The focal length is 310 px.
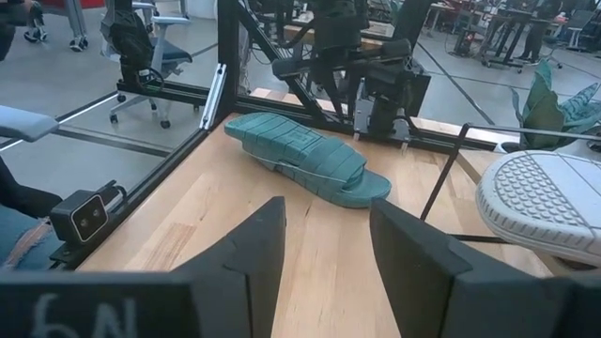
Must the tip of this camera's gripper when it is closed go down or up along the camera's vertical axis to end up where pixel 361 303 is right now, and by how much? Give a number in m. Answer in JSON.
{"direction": "down", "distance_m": 0.130}

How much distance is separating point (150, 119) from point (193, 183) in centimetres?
210.7

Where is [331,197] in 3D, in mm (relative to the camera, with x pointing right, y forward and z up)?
(51, 475, -44)

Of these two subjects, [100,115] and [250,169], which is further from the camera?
[100,115]

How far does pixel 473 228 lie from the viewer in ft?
1.538

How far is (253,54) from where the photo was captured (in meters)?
0.701

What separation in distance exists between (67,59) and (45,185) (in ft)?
7.377

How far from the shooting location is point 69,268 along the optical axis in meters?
0.326

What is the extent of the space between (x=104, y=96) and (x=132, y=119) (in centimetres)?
49.6

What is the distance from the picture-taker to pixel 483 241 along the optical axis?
445mm

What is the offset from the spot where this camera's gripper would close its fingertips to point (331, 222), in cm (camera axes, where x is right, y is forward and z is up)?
(3.7, 33.2, -5.9)

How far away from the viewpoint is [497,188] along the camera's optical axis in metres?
0.197

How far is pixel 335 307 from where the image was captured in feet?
1.080

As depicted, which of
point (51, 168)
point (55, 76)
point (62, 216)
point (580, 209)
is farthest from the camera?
point (55, 76)

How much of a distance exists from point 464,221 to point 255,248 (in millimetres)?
498

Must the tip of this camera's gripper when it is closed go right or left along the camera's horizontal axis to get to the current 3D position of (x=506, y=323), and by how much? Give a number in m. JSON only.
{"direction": "right", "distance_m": 0.020}

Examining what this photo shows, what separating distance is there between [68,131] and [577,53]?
674.2 centimetres

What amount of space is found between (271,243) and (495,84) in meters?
4.902

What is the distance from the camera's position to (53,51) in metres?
3.302

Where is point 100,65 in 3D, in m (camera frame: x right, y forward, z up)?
(-2.036, 3.108, 1.064)

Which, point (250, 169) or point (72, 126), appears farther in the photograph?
point (72, 126)

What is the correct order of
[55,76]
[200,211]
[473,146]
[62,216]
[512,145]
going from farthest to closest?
[55,76], [473,146], [512,145], [200,211], [62,216]

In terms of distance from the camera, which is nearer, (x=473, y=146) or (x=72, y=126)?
(x=473, y=146)

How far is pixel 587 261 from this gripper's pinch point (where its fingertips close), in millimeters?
157

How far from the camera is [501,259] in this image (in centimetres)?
41.9

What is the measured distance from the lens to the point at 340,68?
41.9cm

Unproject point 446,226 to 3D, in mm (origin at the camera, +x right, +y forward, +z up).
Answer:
(225, 465, -88)
